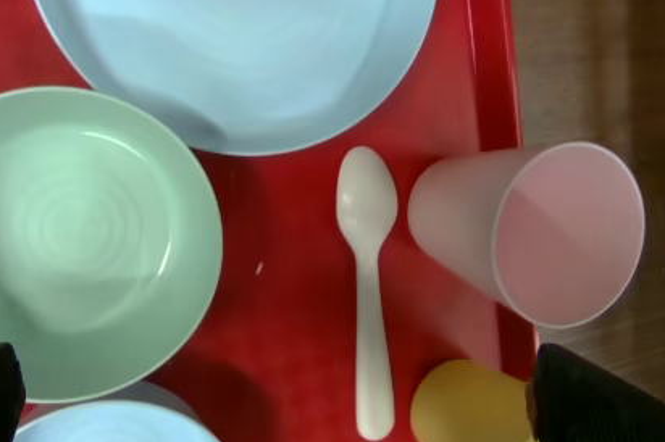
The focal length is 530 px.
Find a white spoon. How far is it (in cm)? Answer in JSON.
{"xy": [367, 194], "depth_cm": 26.8}
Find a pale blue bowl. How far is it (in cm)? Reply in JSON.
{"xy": [102, 436], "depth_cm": 23.5}
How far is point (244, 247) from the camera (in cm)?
25.9
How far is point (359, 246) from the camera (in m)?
0.27
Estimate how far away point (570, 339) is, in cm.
32.4
